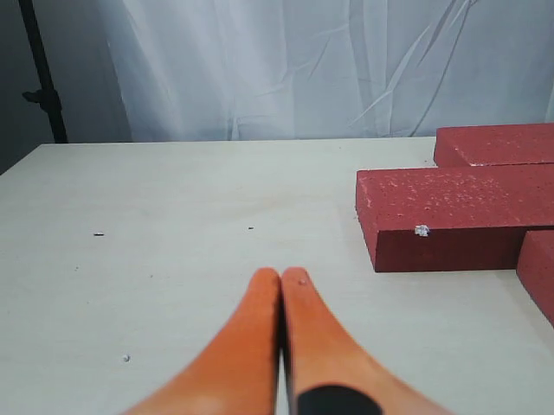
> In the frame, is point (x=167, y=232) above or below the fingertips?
above
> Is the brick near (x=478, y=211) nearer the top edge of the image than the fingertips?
yes
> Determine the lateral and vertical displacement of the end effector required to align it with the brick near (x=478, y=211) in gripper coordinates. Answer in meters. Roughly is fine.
right: 0.19 metres; down: 0.09 metres
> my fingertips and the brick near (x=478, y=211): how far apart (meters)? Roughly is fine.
0.34 metres
